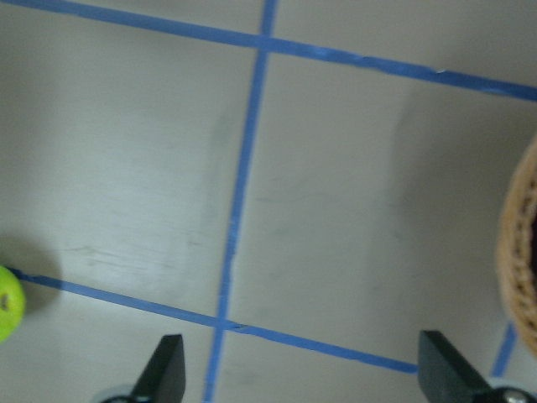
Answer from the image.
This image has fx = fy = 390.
does the tool need to go right to center on the apple located at [12, 294]
True or false?
=> false
